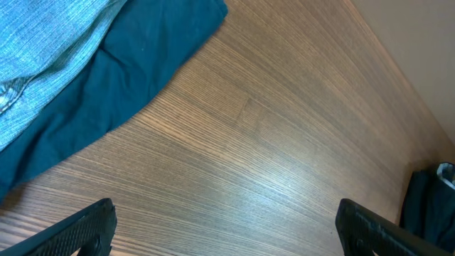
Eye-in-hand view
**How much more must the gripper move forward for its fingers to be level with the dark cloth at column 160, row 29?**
~190mm

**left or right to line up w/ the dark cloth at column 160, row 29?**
left

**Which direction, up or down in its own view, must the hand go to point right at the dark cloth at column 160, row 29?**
up

